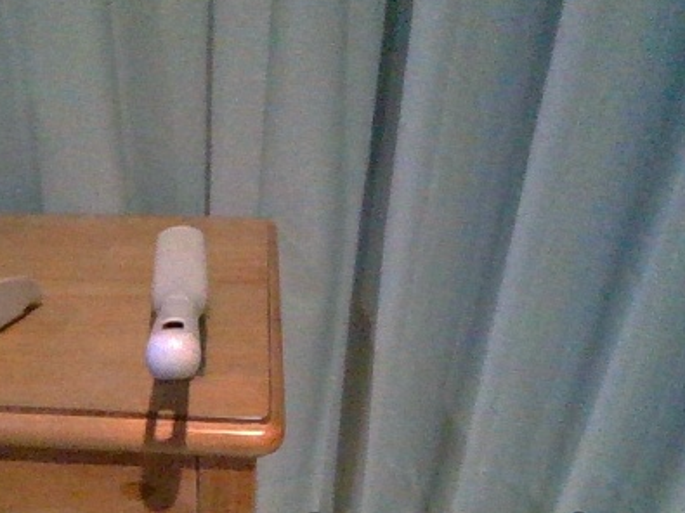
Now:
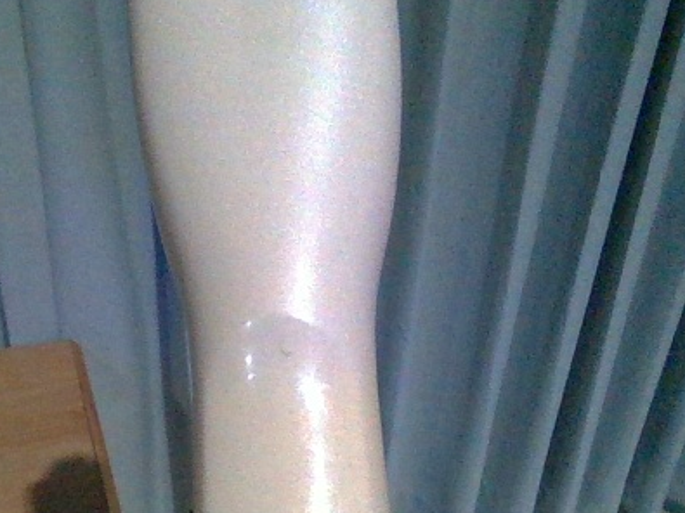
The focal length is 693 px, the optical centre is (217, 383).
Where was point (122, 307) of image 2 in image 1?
[326, 194]
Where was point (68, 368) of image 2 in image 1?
[260, 239]
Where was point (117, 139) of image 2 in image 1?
[352, 4]
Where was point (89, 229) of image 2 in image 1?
[307, 101]
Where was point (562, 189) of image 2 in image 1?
out of view
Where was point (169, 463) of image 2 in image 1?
[344, 380]
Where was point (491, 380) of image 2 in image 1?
out of view
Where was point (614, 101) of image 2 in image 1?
out of view
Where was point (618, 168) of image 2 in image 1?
out of view
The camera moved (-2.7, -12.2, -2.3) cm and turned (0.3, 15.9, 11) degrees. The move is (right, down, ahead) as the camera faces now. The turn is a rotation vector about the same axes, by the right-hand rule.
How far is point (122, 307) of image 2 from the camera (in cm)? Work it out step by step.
In image 1: (326, 194)
Lens distortion: small
With the camera's turn undone = (326, 194) rotated by (-0.3, -15.9, -11) degrees = (96, 199)
Shift in y = 199 − 307 = -108 px
Pixels from centre = 199 − 383 = -184 px
Depth = (focal length × move down − pixels from centre × move ahead) / shift = (693 × (-12.2) − (-184) × (-2.3)) / (-108) = (-8454.6 − 423.2) / (-108) = -8877.8 / (-108) = 82.2 cm
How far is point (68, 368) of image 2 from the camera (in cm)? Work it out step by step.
In image 1: (260, 239)
Lens distortion: small
With the camera's turn undone = (260, 239) rotated by (-0.3, -15.9, -11) degrees = (37, 252)
Shift in y = 252 − 368 = -116 px
Pixels from centre = 252 − 383 = -131 px
Depth = (focal length × move down − pixels from centre × move ahead) / shift = (693 × (-12.2) − (-131) × (-2.3)) / (-116) = (-8454.6 − 301.3) / (-116) = -8755.9 / (-116) = 75.5 cm
